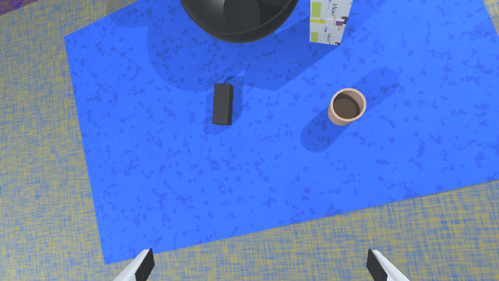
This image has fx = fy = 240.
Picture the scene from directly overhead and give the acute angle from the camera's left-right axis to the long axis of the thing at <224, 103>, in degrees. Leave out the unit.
87
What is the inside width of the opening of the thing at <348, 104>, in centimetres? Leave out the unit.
3
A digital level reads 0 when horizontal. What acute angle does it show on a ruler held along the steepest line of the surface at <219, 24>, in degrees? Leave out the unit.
45
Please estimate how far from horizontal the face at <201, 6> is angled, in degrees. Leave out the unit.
60
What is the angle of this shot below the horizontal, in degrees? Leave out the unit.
76
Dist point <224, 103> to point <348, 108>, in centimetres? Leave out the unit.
16
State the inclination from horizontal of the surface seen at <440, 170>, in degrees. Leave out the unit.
0
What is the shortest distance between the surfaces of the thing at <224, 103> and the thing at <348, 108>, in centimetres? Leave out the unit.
13
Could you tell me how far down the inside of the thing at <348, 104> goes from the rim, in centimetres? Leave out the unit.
4
